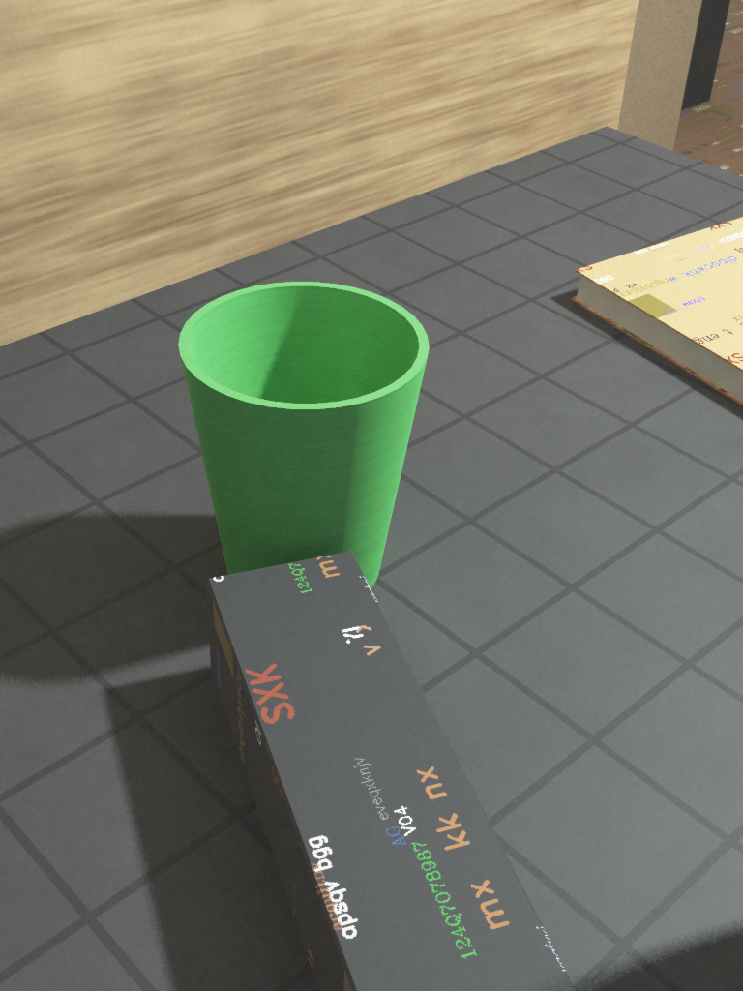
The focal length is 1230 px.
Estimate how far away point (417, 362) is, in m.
0.37
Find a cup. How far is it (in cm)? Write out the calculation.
Pixel: (303, 452)
Endpoints: (194, 420), (407, 441)
Apparent size = sqrt((407 - 194)^2 + (441 - 420)^2) = 214 px
True size ≈ 6.5 cm
Distance = focal length * true size / apparent size = 1230 * 6.5 / 214 = 37.4 cm
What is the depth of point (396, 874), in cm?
28.4
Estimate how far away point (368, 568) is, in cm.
40.7
